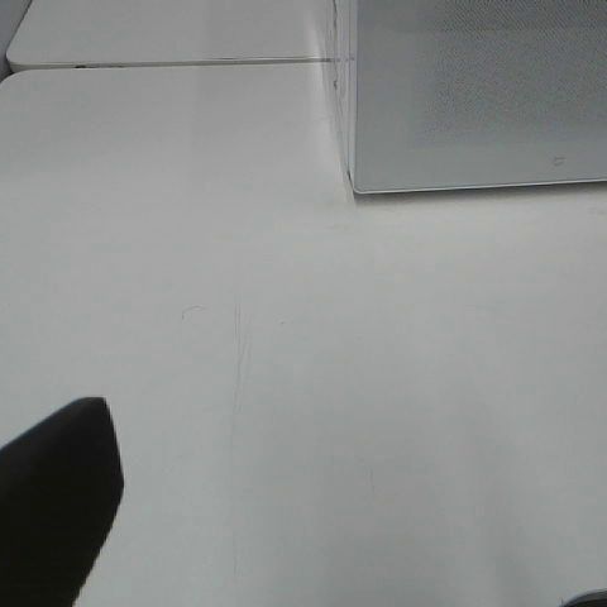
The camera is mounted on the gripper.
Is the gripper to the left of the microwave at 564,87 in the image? Yes.
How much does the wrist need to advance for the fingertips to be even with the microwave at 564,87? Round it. 39 centimeters from the fingertips.
